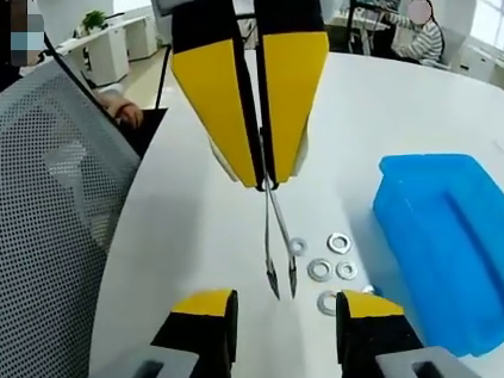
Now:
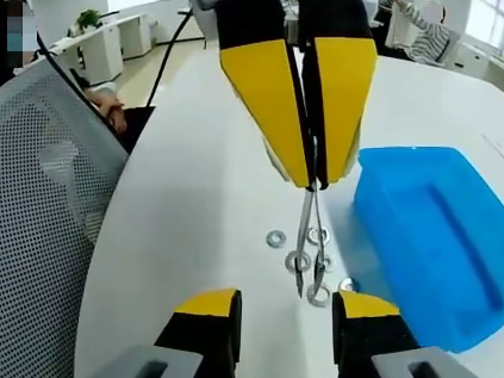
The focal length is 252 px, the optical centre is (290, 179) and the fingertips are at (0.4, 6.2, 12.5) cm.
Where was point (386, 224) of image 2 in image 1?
[406, 232]
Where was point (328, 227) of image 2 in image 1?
[348, 234]
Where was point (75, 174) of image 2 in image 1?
[83, 176]
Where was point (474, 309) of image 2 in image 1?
[489, 314]
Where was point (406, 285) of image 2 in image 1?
[426, 292]
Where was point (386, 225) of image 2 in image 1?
[406, 233]
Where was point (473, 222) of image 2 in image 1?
[487, 228]
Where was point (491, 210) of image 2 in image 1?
out of view
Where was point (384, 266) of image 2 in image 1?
[404, 273]
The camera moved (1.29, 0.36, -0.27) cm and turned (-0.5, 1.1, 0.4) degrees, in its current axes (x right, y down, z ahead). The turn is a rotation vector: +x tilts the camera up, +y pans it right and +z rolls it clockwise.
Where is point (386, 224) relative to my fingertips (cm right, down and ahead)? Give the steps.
In image 1: (406, 232)
Lens distortion: too large to triangulate
Depth ≈ 16.9 cm
Right of the camera ≈ 6.9 cm
Down from the camera ≈ 3.2 cm
Offset = (right, down, depth) - fingertips = (6.9, 3.2, 16.9) - (0.4, 6.2, 12.5) = (6.5, -3.0, 4.4) cm
Between the fingers? no
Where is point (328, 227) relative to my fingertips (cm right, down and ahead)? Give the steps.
In image 1: (348, 234)
Lens distortion: too large to triangulate
Depth ≈ 20.6 cm
Right of the camera = (x - centre x) · depth / focal length = (328 - 290) · 20.6 / 252 = 3.1 cm
Down from the camera = (y - centre y) · depth / focal length = (227 - 179) · 20.6 / 252 = 3.9 cm
Offset = (right, down, depth) - fingertips = (3.1, 3.9, 20.6) - (0.4, 6.2, 12.5) = (2.7, -2.3, 8.1) cm
Between the fingers? no
